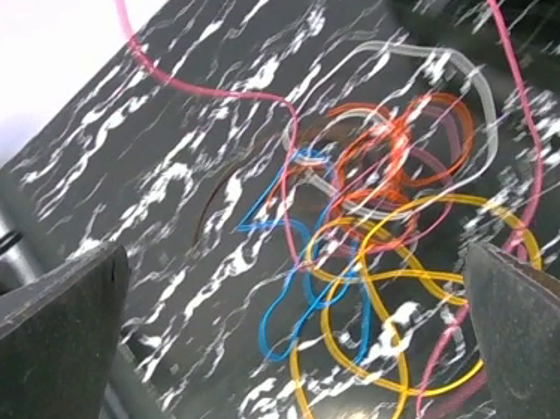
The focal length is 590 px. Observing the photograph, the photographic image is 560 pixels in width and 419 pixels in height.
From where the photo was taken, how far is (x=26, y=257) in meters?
0.664

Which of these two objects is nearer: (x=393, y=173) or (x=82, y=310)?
(x=82, y=310)

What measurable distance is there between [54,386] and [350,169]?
435mm

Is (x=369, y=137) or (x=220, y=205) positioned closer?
(x=369, y=137)

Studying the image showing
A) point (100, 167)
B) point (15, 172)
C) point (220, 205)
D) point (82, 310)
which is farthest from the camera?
point (15, 172)

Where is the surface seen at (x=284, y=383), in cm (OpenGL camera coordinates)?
(0.4, -13.6, -46.4)

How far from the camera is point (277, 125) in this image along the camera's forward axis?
0.588 metres

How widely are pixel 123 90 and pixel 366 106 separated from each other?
1.095 feet

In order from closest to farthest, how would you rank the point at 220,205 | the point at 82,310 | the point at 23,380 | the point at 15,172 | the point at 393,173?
1. the point at 23,380
2. the point at 82,310
3. the point at 393,173
4. the point at 220,205
5. the point at 15,172

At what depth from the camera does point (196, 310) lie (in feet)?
1.745

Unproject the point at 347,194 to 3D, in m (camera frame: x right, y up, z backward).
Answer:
(0.059, 0.014, -0.514)

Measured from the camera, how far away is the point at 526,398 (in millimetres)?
110

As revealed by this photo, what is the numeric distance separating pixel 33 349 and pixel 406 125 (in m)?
0.457

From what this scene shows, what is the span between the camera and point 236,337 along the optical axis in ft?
1.647

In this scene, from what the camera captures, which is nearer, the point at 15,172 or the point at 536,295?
the point at 536,295

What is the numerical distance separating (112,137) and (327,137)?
0.921 ft

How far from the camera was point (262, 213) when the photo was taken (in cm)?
54.7

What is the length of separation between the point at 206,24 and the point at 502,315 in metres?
0.655

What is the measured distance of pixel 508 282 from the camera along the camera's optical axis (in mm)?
119

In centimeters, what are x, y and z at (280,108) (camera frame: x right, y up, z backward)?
(0.0, 10.4, -59.6)

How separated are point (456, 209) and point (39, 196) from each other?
0.491 m

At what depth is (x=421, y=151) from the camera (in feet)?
1.643

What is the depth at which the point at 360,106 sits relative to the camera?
551 mm
